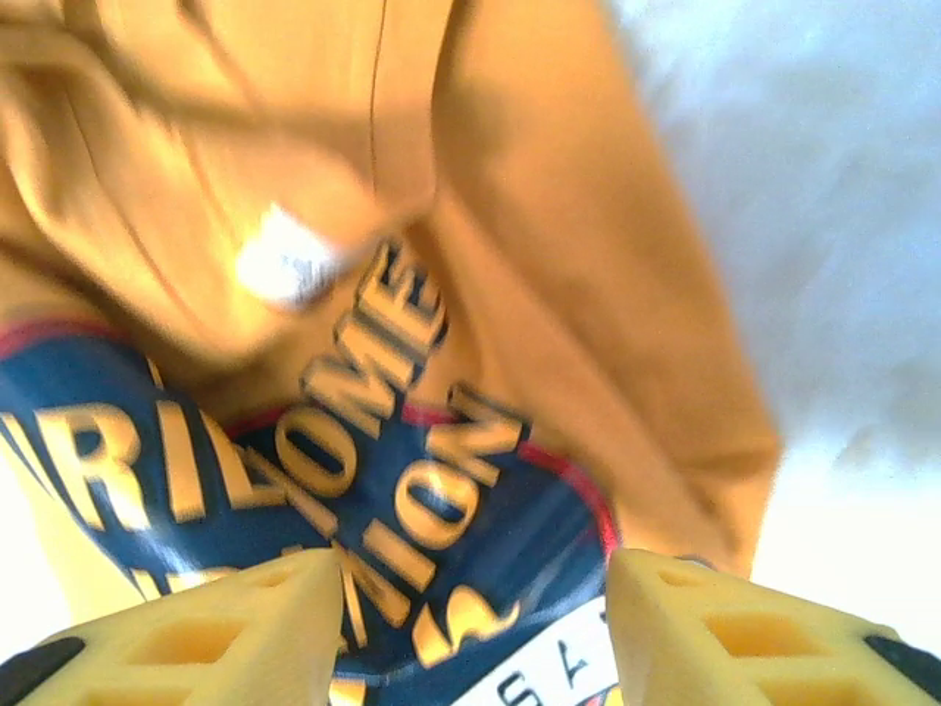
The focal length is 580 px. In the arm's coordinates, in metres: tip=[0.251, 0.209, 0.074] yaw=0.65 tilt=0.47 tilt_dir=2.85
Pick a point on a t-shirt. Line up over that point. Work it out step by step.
T-shirt: at (360, 286)
Going straight down, the gripper lands at: (531, 489)
Offset right in the picture ~ -0.042 m
Offset up in the picture ~ 0.050 m
Picture right, in the arm's axes = (cos(yaw), sin(yaw)) = (cos(0.65), sin(0.65)) = (0.796, 0.605)
Picture up, in the arm's axes = (-sin(yaw), cos(yaw)) = (-0.605, 0.796)
Move = offset right * picture right + offset up * picture up = -0.042 * (0.796, 0.605) + 0.050 * (-0.605, 0.796) = (-0.064, 0.014) m
Target = tip + move = (0.251, 0.209) + (-0.064, 0.014) = (0.187, 0.223) m
Distance to move = sqrt((-0.064)**2 + 0.014**2) = 0.066 m
Lined up already (within 0.02 m)? 0.066 >= 0.02, so no
